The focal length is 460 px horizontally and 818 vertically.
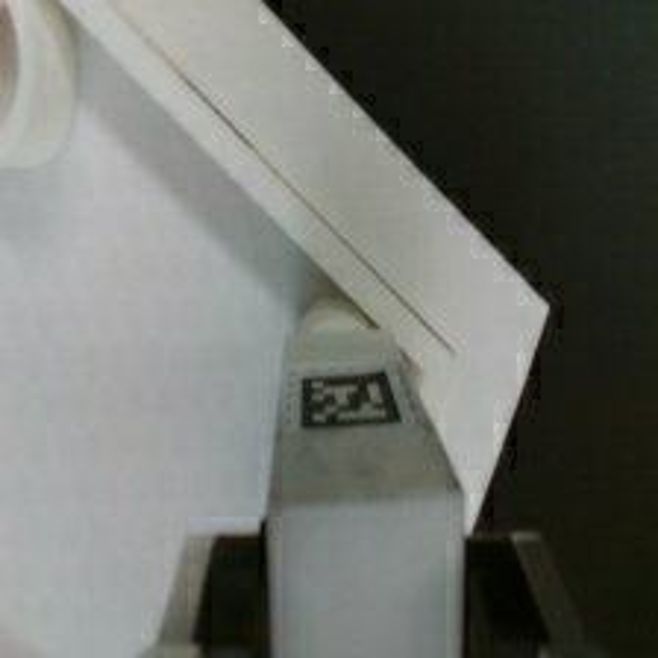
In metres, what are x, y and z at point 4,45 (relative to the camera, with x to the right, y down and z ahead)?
(-0.094, -0.045, 0.132)

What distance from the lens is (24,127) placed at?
13.5 centimetres

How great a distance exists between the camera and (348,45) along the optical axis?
6.14 inches

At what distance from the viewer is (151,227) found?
6.20 inches

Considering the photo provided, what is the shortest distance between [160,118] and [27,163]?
4.1cm

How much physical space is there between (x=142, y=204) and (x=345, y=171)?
0.072 m

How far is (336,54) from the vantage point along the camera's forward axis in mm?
156

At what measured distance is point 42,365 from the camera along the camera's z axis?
0.528 feet

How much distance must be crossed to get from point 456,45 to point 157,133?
10.2 cm

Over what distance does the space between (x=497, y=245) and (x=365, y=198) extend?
0.191 feet

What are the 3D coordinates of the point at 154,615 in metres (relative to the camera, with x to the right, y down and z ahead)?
(-0.066, 0.060, 0.171)

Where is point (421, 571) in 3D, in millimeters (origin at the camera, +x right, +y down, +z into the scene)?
(13, 20, 68)

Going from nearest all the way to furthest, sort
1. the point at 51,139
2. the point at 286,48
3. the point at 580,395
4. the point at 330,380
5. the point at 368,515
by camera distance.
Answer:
the point at 368,515 < the point at 330,380 < the point at 286,48 < the point at 51,139 < the point at 580,395

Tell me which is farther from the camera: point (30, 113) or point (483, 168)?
point (483, 168)

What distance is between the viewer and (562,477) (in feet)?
0.565

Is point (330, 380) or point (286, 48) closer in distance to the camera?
point (330, 380)

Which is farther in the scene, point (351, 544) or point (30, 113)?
point (30, 113)

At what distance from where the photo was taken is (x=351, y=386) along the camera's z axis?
9.6 centimetres

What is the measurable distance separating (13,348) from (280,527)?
0.460 feet

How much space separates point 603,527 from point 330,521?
0.497 feet

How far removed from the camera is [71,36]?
0.490 feet

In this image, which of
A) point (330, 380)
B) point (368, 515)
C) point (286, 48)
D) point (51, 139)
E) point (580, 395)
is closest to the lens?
point (368, 515)

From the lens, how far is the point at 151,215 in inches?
6.18
